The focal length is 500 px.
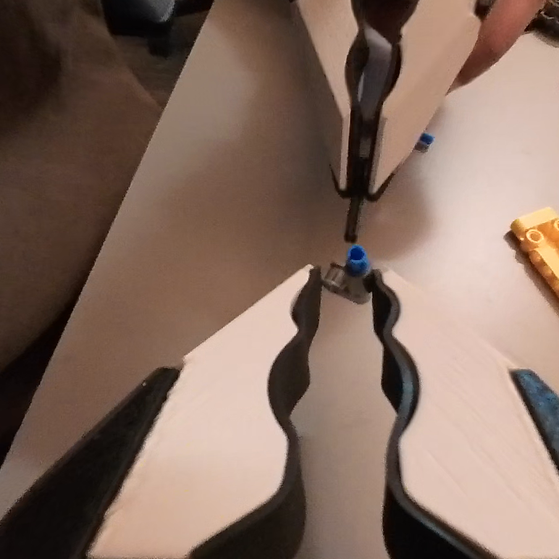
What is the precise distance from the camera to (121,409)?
8.9 centimetres

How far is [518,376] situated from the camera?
0.283 ft

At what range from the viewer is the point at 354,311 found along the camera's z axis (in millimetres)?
200

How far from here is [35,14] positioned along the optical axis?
0.236 meters

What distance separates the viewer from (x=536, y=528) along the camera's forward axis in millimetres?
59

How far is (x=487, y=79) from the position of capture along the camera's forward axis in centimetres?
28.2

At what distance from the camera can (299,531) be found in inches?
2.86

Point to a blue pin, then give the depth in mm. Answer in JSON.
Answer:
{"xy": [353, 270], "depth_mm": 139}

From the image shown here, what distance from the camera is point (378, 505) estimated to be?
0.157 meters
